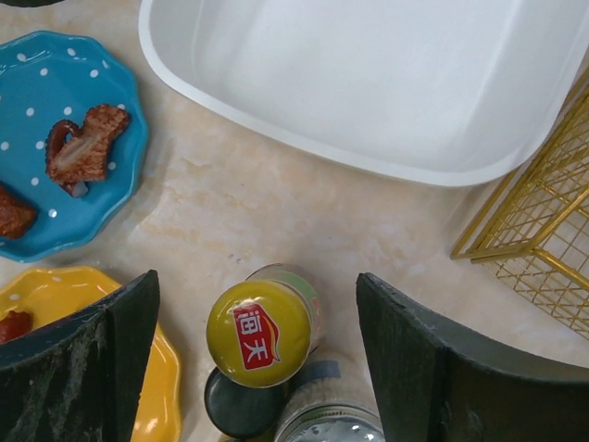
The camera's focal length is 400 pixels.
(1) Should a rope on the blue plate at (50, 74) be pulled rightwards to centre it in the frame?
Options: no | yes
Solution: yes
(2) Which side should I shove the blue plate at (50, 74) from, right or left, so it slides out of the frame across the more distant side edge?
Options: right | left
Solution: left
